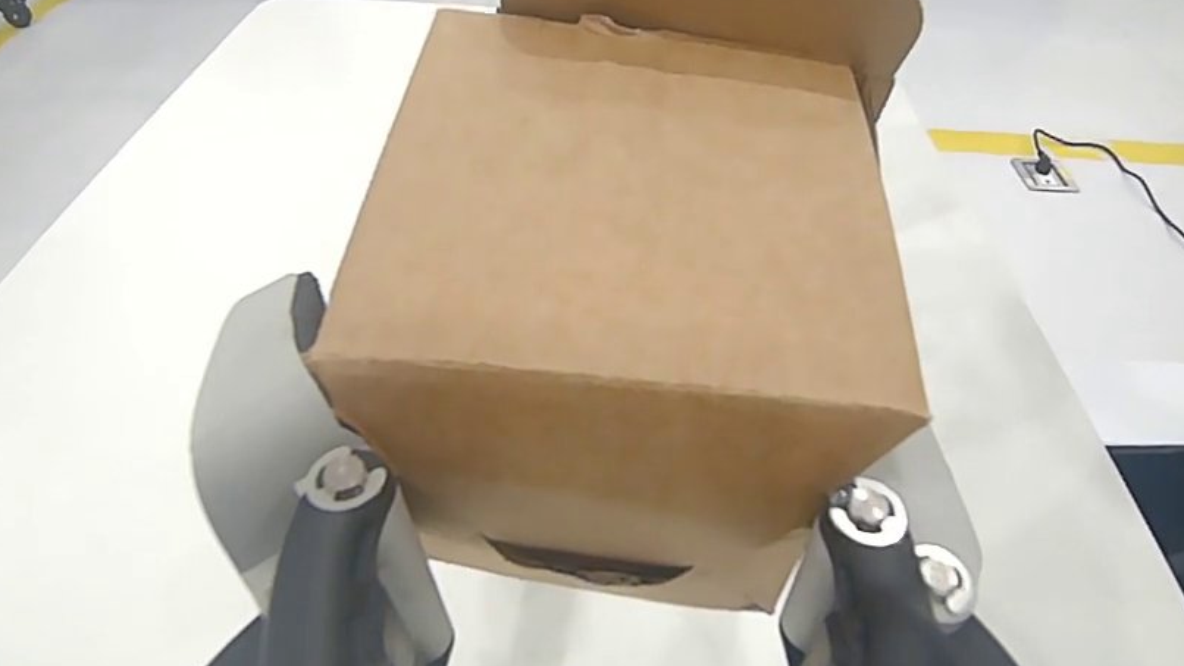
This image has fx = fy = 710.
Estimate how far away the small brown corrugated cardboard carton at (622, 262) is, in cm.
9.3
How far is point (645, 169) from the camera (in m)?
0.100
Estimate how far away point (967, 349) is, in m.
0.393
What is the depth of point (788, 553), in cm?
11.4
